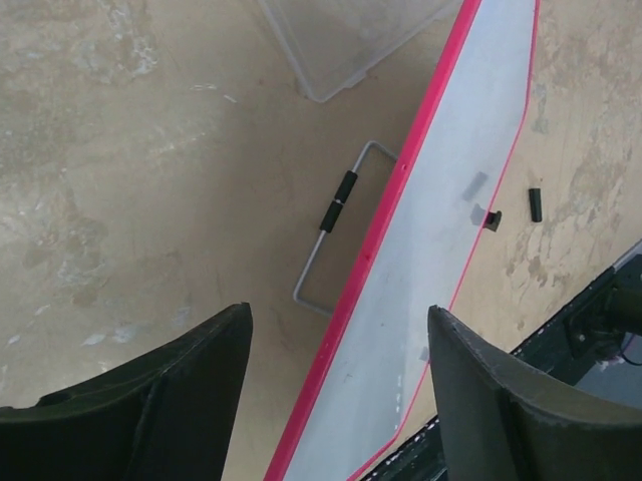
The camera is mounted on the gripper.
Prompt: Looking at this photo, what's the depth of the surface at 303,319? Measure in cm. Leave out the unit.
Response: 37.0

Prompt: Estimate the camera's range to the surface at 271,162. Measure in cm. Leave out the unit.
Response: 33.5

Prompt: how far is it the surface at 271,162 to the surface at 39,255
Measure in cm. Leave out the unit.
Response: 16.1

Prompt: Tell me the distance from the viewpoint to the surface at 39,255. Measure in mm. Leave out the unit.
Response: 278

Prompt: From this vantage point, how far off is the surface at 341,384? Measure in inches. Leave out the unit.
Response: 7.4

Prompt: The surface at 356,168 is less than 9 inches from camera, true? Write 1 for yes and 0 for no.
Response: 0

